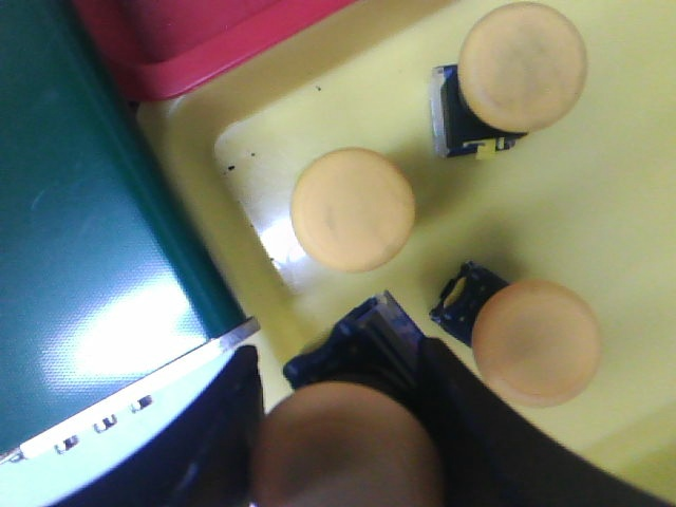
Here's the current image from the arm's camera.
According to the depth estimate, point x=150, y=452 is 7.4 cm from the camera.
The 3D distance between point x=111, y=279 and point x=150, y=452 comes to 10.3 cm.
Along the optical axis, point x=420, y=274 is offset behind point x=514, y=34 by 7.8 cm.
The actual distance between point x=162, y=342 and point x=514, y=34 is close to 14.3 cm.
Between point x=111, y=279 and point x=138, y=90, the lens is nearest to point x=111, y=279.
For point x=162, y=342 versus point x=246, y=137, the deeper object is point x=246, y=137.
